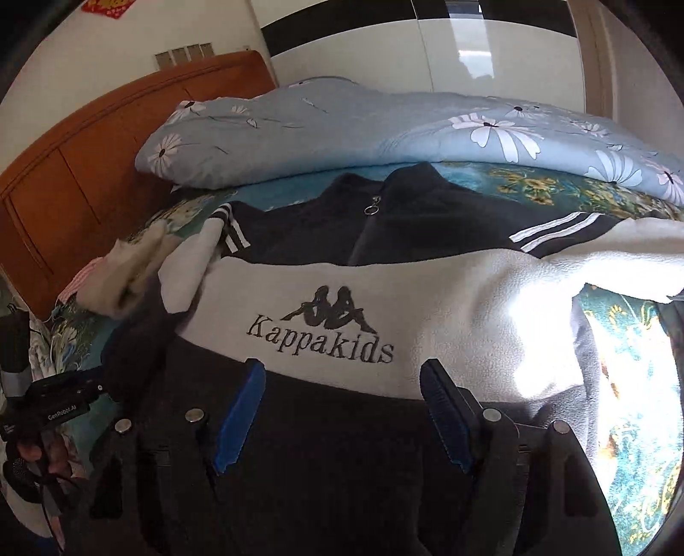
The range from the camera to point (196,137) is six hundred fifty-two millimetres.
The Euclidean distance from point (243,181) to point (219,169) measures one hundred three millimetres.
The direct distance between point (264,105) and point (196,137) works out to three hundred twenty-nine millimetres.
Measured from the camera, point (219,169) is six hundred eighteen millimetres away.
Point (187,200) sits seven hundred twenty-seven millimetres from the camera.
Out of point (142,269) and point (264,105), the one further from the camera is point (264,105).
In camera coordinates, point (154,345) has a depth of two hundred twenty millimetres.
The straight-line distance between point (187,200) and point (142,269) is four hundred eighty-one millimetres.
